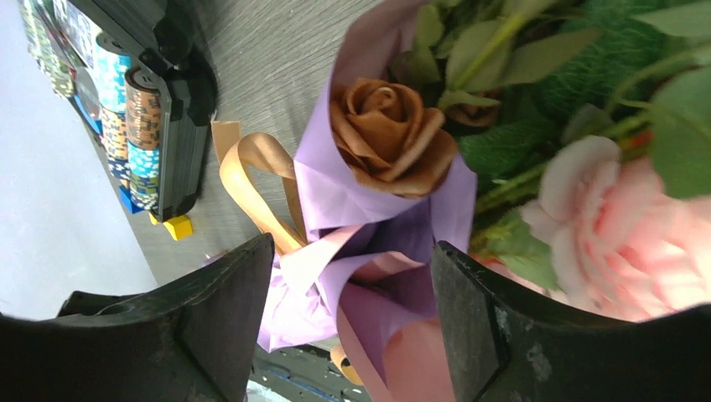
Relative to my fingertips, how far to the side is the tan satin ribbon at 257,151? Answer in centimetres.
6.3 left

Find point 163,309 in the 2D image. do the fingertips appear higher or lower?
higher

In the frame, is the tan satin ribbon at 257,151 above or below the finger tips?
above

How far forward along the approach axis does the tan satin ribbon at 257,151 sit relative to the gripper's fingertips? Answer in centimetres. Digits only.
9.5

